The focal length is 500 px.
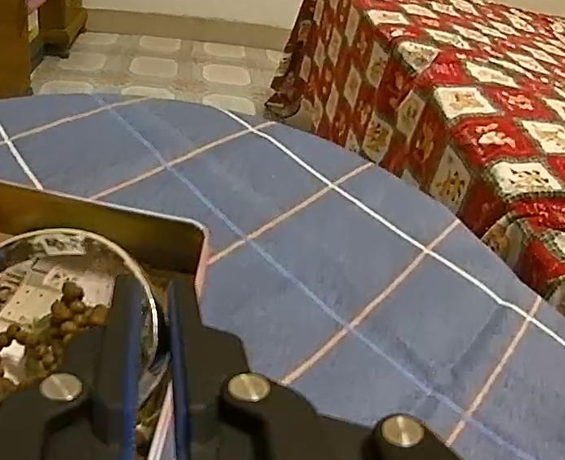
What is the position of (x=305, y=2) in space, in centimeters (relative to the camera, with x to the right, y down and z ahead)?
(9.7, -67.4, 141.0)

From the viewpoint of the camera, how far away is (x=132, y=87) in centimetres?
174.2

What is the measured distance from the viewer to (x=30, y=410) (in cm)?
6.8

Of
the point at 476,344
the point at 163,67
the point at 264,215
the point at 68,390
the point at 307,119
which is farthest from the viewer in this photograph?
the point at 163,67

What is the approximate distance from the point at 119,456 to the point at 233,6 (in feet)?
7.70

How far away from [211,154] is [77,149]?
0.342 ft

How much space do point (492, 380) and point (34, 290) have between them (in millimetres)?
268

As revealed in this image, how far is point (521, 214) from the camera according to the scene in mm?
459

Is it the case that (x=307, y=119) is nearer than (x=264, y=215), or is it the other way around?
(x=264, y=215)

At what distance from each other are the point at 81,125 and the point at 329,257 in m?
0.22

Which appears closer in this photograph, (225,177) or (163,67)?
(225,177)

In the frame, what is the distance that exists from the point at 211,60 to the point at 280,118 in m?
0.55

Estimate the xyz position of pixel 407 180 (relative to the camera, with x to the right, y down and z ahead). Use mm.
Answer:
(192, -70, 747)

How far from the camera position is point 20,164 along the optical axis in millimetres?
326

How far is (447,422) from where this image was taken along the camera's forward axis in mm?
248

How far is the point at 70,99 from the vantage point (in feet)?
1.30

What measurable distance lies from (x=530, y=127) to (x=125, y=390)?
2.085 feet

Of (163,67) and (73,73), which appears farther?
(163,67)

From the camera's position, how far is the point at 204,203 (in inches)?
13.58

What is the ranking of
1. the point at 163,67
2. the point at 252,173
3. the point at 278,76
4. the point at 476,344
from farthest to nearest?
1. the point at 163,67
2. the point at 278,76
3. the point at 252,173
4. the point at 476,344

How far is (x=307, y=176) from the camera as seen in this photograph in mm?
389

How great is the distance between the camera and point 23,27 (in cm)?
121.3

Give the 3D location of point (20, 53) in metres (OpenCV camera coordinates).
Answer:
(-0.745, -0.508, 1.235)
